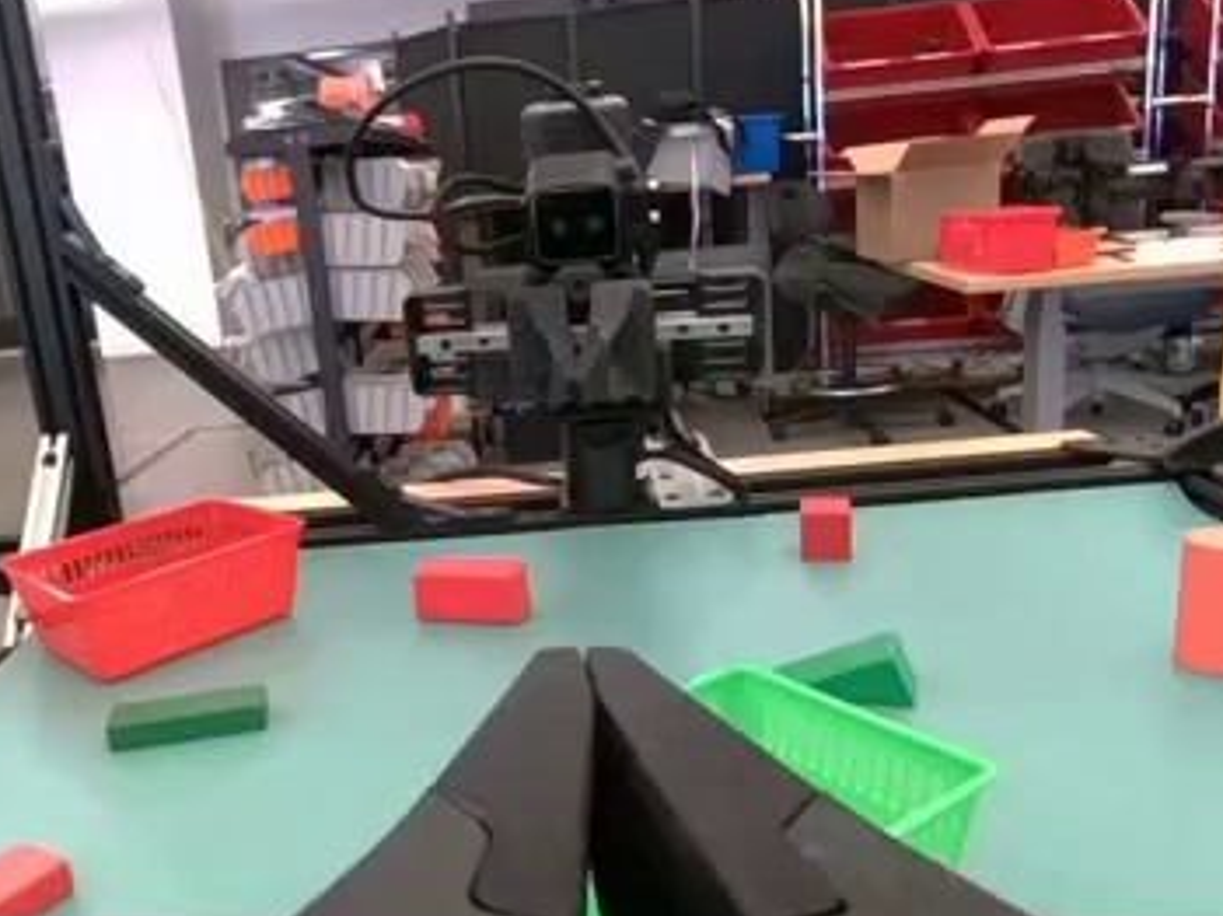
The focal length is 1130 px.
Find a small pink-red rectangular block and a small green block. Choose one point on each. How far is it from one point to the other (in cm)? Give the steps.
Small pink-red rectangular block: pixel (469, 592), depth ≈ 62.5 cm
Small green block: pixel (211, 714), depth ≈ 53.0 cm
Gap across the image ≈ 13.1 cm
Depth gap = 62.5 − 53.0 = 9.5 cm
Distance = √(gap across the image² + depth gap²) = √(13.1² + 9.5²) = 16.2 cm
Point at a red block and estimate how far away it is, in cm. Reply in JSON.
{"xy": [19, 882], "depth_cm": 41.3}
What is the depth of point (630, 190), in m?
0.600
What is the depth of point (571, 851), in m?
0.066
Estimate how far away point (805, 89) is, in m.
3.880
